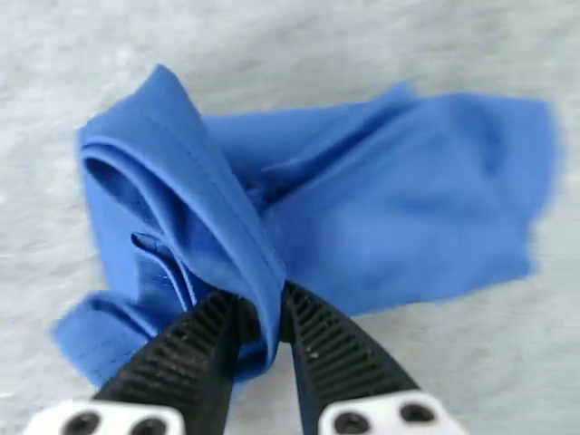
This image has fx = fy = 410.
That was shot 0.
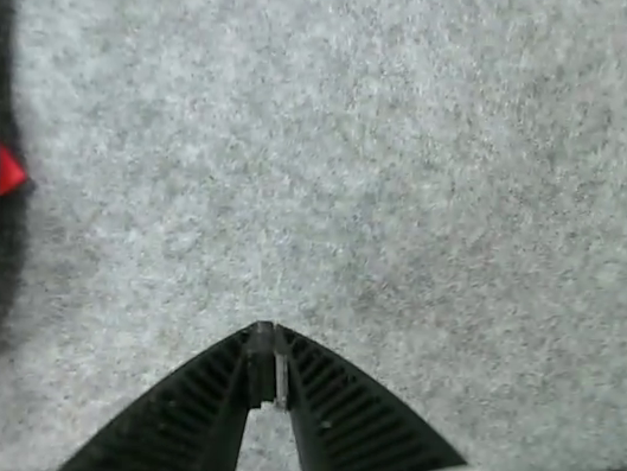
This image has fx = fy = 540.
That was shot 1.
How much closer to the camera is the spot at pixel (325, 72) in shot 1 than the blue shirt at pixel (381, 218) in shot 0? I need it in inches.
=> 1.1 in
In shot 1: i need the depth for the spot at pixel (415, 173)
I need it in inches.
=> 6.3 in
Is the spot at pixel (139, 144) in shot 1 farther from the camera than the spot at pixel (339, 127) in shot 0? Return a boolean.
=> False
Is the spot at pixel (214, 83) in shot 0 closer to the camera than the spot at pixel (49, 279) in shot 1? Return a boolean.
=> False
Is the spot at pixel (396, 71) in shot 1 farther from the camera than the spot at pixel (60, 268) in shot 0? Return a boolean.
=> False
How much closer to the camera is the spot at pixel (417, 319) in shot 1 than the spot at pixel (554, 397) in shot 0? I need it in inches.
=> 3.4 in
